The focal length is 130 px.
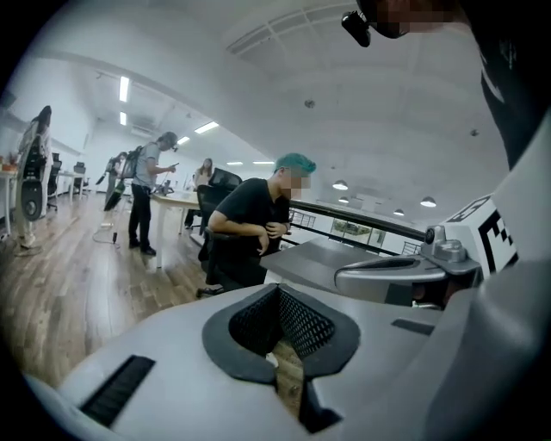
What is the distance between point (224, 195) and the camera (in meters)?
1.05

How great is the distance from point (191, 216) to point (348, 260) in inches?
119.29

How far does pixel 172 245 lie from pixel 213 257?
5.101 ft

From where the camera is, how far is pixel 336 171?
5212 millimetres

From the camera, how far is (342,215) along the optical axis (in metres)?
1.05

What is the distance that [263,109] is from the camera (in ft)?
7.62

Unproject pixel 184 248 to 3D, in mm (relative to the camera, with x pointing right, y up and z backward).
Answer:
(-1366, -419, -1684)

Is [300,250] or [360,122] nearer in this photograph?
[300,250]

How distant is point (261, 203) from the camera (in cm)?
69.3

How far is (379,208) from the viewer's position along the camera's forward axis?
5.88 metres

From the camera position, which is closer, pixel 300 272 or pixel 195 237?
pixel 300 272

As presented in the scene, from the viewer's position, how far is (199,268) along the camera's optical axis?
52.94 inches

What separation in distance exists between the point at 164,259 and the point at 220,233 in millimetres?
1332

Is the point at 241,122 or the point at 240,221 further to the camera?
the point at 241,122

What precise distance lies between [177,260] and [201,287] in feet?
1.90

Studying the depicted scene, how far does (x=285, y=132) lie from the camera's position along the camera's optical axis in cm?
311.0

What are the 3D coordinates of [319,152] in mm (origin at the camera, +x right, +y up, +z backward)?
(1604, 2515, -4410)
